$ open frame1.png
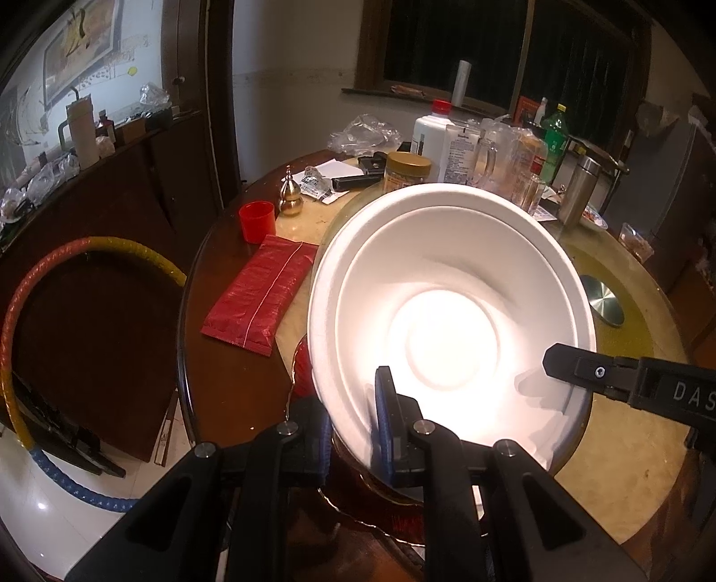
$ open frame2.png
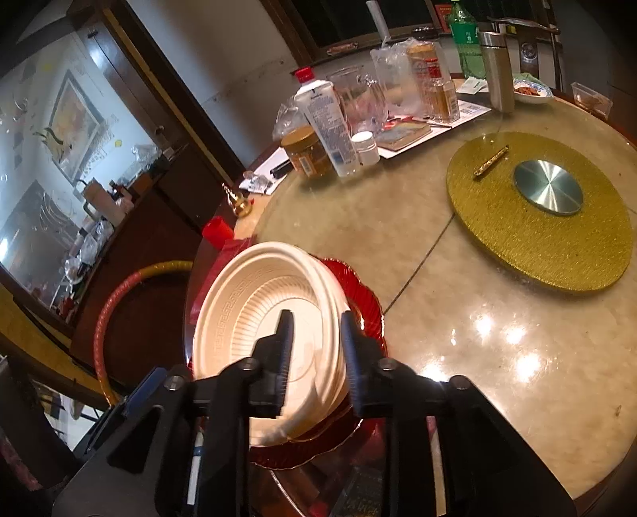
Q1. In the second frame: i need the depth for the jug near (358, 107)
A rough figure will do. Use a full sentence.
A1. Along the camera's viewing axis, the jug near (358, 107) is 39 centimeters out.

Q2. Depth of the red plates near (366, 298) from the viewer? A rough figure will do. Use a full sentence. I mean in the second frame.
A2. Along the camera's viewing axis, the red plates near (366, 298) is 18 centimeters out.

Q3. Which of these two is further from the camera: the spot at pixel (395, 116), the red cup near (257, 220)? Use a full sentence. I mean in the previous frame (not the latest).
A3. Checking the spot at pixel (395, 116) against the red cup near (257, 220), the farther from the camera turns out to be the spot at pixel (395, 116).

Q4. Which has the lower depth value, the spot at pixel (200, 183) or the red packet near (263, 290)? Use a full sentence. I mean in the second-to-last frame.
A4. In the comparison between the spot at pixel (200, 183) and the red packet near (263, 290), the closer to the camera is the red packet near (263, 290).

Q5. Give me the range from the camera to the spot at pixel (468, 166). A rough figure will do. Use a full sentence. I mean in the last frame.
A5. The spot at pixel (468, 166) is at a depth of 29 centimeters.

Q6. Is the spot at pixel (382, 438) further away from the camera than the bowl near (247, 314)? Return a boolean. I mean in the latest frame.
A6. false

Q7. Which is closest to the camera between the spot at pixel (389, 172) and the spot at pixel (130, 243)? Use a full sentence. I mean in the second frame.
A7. The nearer to the camera, of the spot at pixel (389, 172) and the spot at pixel (130, 243), is the spot at pixel (389, 172).

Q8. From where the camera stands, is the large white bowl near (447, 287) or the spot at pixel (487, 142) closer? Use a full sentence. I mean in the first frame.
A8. The nearer to the camera, of the large white bowl near (447, 287) and the spot at pixel (487, 142), is the large white bowl near (447, 287).

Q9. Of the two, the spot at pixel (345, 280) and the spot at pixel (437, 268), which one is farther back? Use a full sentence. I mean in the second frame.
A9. Of the spot at pixel (345, 280) and the spot at pixel (437, 268), the more remote from the camera is the spot at pixel (437, 268).

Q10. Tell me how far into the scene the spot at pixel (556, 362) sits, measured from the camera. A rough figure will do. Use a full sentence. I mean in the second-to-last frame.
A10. The range from the camera to the spot at pixel (556, 362) is 11 centimeters.

